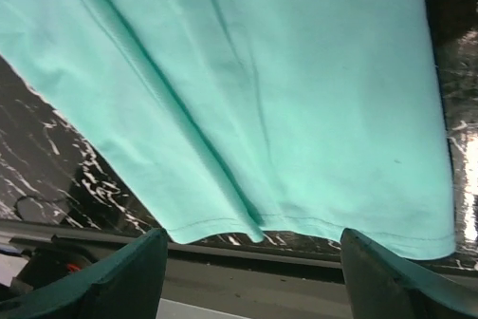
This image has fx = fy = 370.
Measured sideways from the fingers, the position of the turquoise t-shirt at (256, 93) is 0.002 m to the right.
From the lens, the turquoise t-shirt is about 0.190 m away.
